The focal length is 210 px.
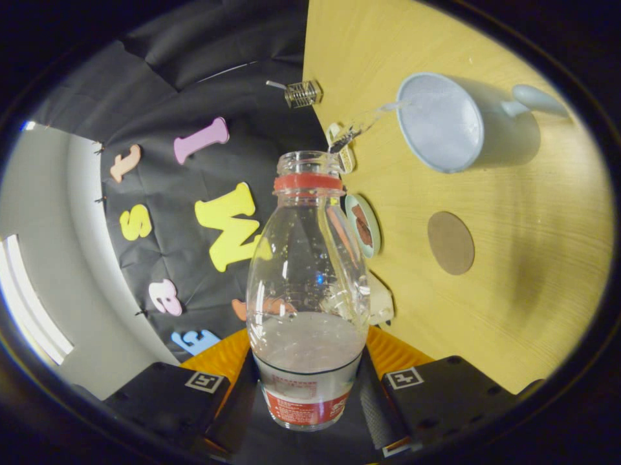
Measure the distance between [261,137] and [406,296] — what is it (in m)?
0.804

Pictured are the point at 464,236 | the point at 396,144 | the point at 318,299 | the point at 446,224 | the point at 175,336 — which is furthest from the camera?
the point at 175,336

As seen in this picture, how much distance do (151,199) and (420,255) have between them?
110.2 cm

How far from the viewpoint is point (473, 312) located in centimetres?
20.8

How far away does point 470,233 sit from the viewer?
7.79 inches

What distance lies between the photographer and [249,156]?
760mm

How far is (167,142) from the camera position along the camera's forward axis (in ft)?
2.483

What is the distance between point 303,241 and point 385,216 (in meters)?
0.415

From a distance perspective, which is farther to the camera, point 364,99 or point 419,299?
point 419,299

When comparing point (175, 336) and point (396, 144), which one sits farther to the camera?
point (175, 336)

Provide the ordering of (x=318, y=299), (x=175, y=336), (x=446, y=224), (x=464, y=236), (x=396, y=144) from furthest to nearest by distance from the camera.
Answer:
1. (x=175, y=336)
2. (x=396, y=144)
3. (x=446, y=224)
4. (x=464, y=236)
5. (x=318, y=299)

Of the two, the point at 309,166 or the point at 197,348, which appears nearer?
the point at 309,166

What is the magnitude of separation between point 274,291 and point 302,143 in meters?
0.784

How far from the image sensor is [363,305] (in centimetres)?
8.9

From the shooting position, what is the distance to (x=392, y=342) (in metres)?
0.098

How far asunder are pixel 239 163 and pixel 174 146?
377mm

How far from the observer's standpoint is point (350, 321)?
0.084 metres

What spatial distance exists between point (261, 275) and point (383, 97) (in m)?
0.354

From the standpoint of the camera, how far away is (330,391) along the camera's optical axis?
0.255 feet

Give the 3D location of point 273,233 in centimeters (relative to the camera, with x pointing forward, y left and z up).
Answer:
(9.0, 1.6, 0.0)

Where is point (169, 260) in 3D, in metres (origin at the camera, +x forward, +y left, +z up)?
(0.846, 0.677, -0.148)

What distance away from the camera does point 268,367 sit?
0.263 feet

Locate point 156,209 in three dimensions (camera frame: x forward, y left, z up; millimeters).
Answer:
(813, 729, 135)
